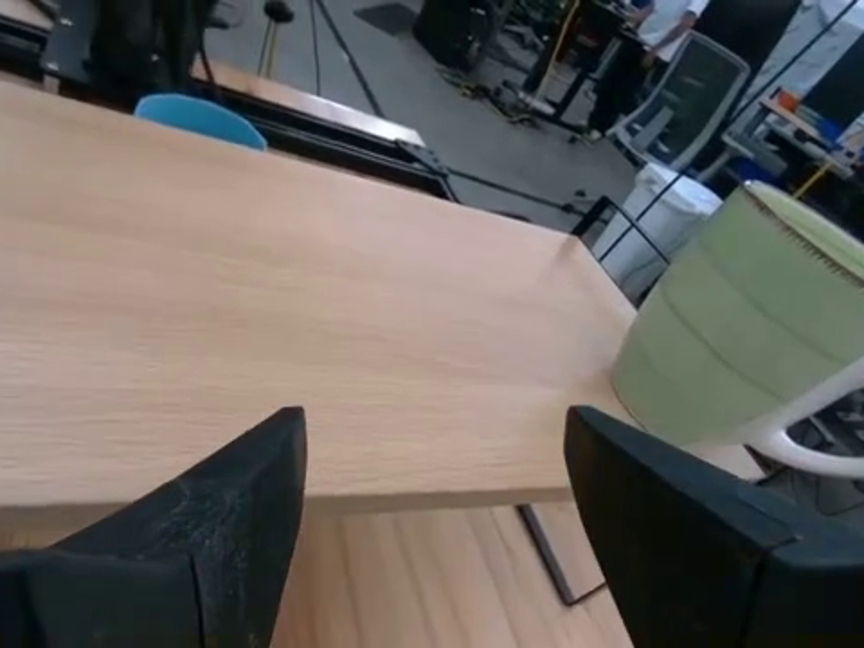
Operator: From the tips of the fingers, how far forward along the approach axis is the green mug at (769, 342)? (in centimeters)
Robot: The green mug at (769, 342): 11.2cm.
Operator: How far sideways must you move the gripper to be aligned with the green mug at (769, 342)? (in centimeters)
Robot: Roughly 13.7cm to the right for the green mug at (769, 342).
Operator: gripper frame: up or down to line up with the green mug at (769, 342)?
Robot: To aim directly at the green mug at (769, 342), the end effector must shift, in its own frame, down.
